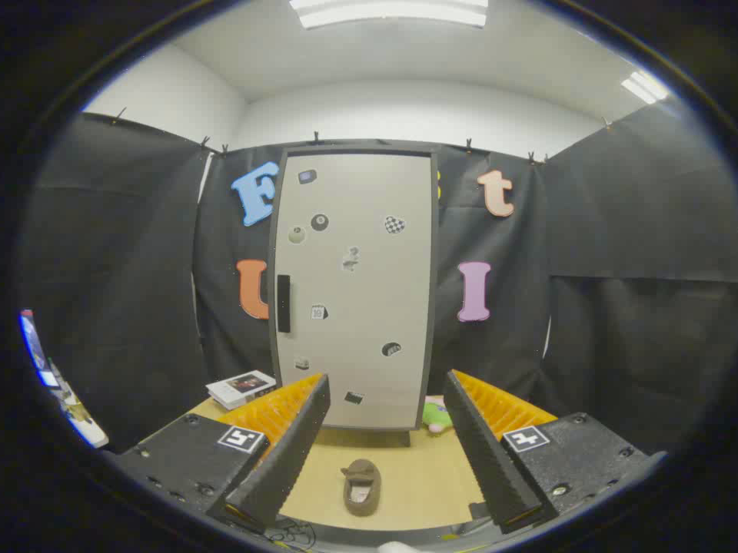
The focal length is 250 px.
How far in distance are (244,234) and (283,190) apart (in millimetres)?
710

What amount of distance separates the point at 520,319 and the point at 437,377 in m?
0.565

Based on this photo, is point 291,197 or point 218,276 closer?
point 291,197

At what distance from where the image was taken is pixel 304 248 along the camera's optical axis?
0.589 m

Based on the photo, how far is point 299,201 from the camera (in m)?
0.590

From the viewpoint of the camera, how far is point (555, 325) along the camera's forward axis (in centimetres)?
105.2

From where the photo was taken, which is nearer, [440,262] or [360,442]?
[360,442]

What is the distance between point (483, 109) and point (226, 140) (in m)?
1.731

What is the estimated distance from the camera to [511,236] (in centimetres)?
114.1

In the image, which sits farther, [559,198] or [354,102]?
[354,102]

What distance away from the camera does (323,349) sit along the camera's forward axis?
590mm

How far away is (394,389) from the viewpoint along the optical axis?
58.6 cm

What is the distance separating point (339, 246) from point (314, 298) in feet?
0.503

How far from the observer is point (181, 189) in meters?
0.999

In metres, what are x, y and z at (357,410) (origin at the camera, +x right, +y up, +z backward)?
(-0.037, -0.413, -0.590)

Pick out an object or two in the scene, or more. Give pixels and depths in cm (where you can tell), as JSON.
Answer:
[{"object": "wooden table", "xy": [420, 475]}, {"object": "small brown shoe", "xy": [361, 485]}, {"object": "black handle", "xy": [283, 304], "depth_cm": 58.3}, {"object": "tall grey shoe cabinet", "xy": [354, 283], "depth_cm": 58.7}]

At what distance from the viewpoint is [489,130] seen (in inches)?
46.48

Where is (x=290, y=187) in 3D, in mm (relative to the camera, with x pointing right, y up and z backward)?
(-202, 265, -591)
